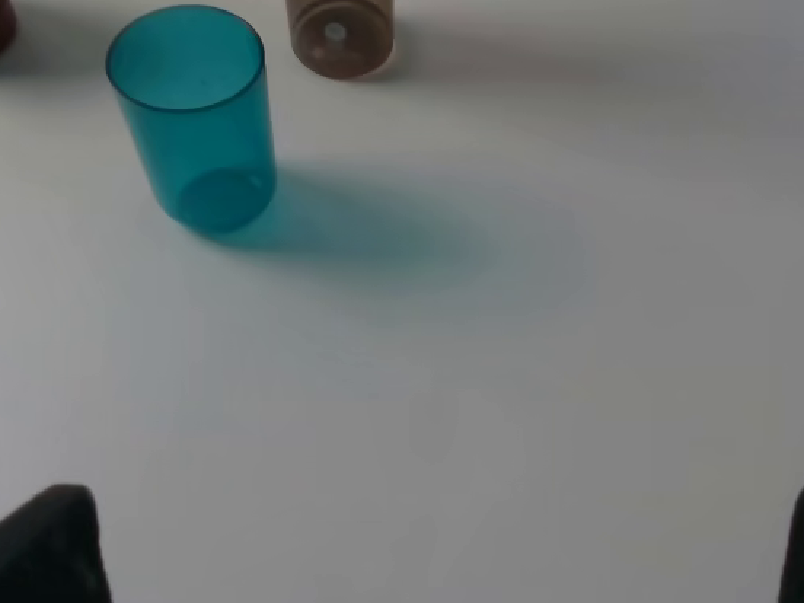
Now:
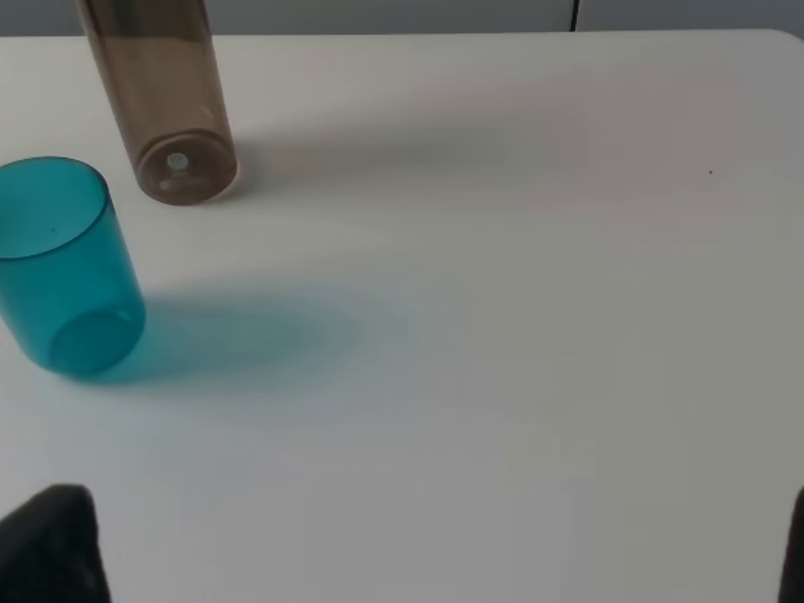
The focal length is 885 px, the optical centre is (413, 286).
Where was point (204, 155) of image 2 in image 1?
[363, 28]
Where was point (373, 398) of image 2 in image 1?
[480, 321]
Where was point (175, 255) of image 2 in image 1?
[315, 129]
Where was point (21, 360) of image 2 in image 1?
[151, 202]
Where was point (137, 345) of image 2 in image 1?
[262, 213]
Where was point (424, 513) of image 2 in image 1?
[507, 449]
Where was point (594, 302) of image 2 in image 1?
[734, 273]
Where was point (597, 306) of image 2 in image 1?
[736, 279]
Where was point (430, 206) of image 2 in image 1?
[583, 131]
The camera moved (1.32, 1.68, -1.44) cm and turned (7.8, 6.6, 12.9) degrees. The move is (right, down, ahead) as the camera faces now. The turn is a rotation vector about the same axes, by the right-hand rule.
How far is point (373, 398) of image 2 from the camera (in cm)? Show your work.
Match in image 1: (480, 321)
Lens distortion: small
Without the rotation = (480, 321) rotated by (-7.8, -6.6, -12.9) degrees = (399, 437)
Shift in y = 437 - 398 = 39 px
Pixels from centre = 437 - 286 = 151 px
Depth = (focal length * move down - pixels from centre * move ahead) / shift = (885 * 1.68 - 151 * (-1.44)) / 39 = (1486.8 - (-217.44)) / 39 = 1704.24 / 39 = 43.7 cm
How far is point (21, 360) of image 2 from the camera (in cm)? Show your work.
Match in image 1: (151, 202)
Lens distortion: small
Without the rotation = (151, 202) rotated by (-7.8, -6.6, -12.9) degrees = (37, 396)
Shift in y = 396 - 360 = 36 px
Pixels from centre = 396 - 286 = 110 px
Depth = (focal length * move down - pixels from centre * move ahead) / shift = (885 * 1.68 - 110 * (-1.44)) / 36 = (1486.8 - (-158.4)) / 36 = 1645.2 / 36 = 45.7 cm
